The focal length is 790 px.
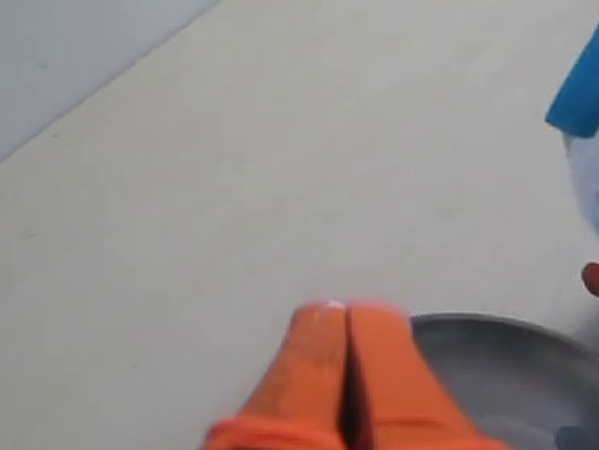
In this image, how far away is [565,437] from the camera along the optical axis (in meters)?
0.38

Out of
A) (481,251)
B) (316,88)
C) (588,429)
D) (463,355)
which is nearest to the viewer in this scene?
(588,429)

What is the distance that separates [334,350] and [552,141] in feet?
1.31

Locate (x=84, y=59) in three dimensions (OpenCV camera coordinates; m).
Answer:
(-0.156, -0.121, 0.584)

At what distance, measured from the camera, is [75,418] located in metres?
0.46

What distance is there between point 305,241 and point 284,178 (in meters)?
0.05

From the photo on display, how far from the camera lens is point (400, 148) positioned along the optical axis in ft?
1.63

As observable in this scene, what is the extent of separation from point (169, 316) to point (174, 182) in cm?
9.9

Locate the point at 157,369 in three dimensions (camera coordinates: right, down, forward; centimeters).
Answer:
(-7.8, 8.0, 45.9)

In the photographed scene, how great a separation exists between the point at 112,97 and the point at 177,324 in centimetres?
20.8

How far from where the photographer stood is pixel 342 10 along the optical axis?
0.58 metres

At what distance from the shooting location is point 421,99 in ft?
1.68

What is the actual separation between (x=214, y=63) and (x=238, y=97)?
4.4 cm

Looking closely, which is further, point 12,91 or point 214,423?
point 12,91

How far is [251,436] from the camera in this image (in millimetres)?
82

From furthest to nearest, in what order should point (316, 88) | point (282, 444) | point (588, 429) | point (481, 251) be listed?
point (316, 88) > point (481, 251) > point (588, 429) > point (282, 444)

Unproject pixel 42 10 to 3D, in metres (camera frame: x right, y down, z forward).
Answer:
(-0.173, -0.145, 0.541)

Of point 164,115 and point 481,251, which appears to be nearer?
point 481,251

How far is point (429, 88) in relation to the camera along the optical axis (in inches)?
20.32

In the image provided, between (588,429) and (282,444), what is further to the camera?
(588,429)

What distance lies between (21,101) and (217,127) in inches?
5.61

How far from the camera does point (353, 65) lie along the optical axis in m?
0.55

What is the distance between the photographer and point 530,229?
1.442ft
